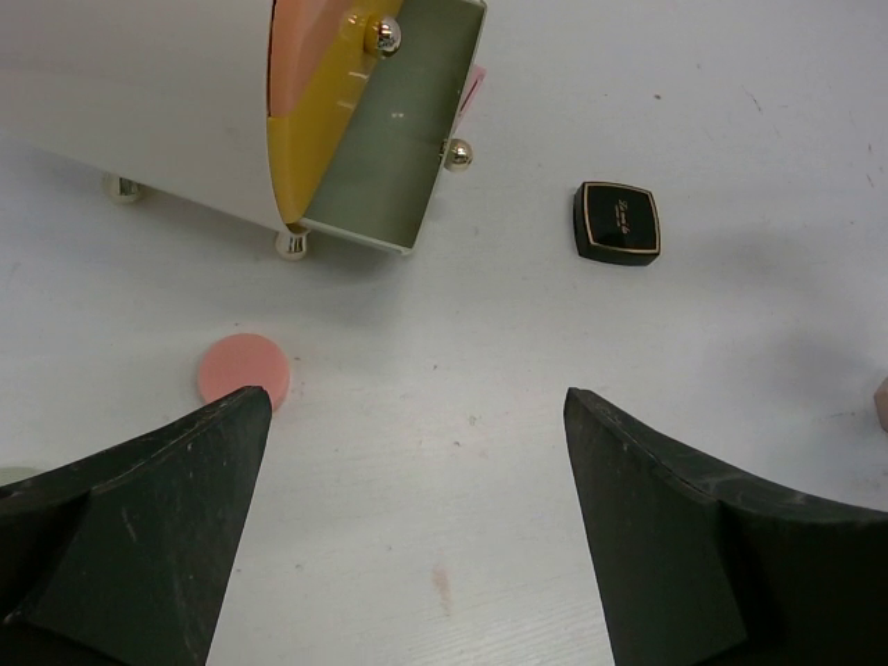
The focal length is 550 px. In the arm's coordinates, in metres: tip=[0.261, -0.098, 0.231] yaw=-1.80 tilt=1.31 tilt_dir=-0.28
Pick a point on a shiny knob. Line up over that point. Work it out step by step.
Shiny knob: at (383, 31)
Where the gripper would land: (357, 502)
Offset right in the image ≈ -0.011 m, ignoring height (the point only appears right of the landing spot because of the viewpoint)
Offset up in the image ≈ 0.228 m
Image right, in the arm's axes = (cos(yaw), sin(yaw)) = (cos(-1.80), sin(-1.80)) = (-0.227, -0.974)
Image up, in the arm's axes = (-sin(yaw), cos(yaw)) = (0.974, -0.227)
Move = offset right · image right + offset up · image up = -0.011 · (-0.227, -0.974) + 0.228 · (0.974, -0.227) = (0.225, -0.041) m
Goal = tip + move = (0.261, -0.098) + (0.225, -0.041) = (0.486, -0.139) m
Length of the move = √(0.225² + (-0.041)²) = 0.229 m
Already lined up (within 0.02 m)? 0.229 ≥ 0.02, so no
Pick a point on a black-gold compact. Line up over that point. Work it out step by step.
Black-gold compact: at (615, 215)
Where the gripper would land: (357, 502)
Offset right in the image ≈ 0.189 m
Offset up in the image ≈ 0.223 m
Image right, in the arm's axes = (cos(yaw), sin(yaw)) = (cos(-1.80), sin(-1.80)) = (-0.227, -0.974)
Image up, in the arm's axes = (-sin(yaw), cos(yaw)) = (0.974, -0.227)
Move = offset right · image right + offset up · image up = 0.189 · (-0.227, -0.974) + 0.223 · (0.974, -0.227) = (0.174, -0.235) m
Goal = tip + move = (0.261, -0.098) + (0.174, -0.235) = (0.435, -0.333) m
Length of the move = √(0.174² + (-0.235)²) = 0.292 m
Already lined up (within 0.02 m)? 0.292 ≥ 0.02, so no
